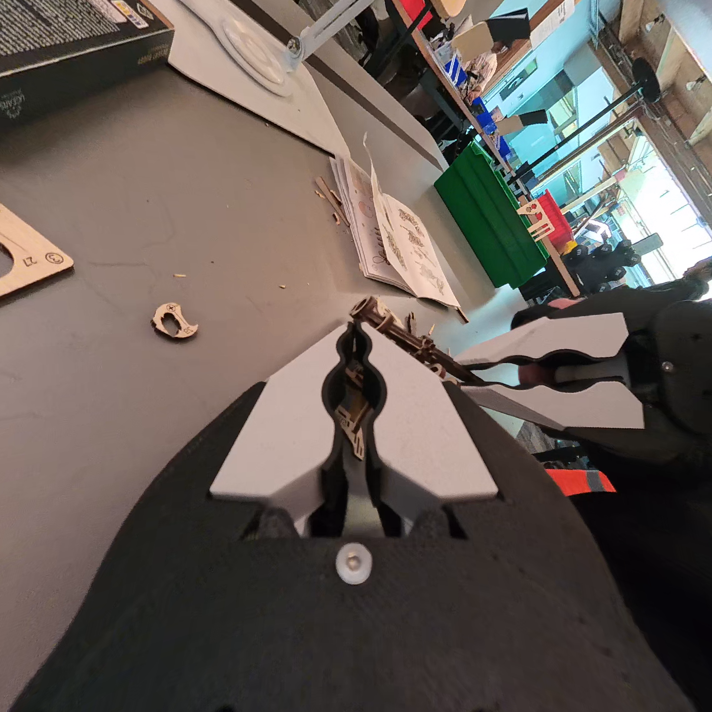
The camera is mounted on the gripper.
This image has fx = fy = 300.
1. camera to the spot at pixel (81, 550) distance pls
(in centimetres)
9 centimetres
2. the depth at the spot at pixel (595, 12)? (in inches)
184 inches
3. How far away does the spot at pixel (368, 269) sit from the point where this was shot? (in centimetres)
28 centimetres
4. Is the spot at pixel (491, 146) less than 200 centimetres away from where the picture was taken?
No
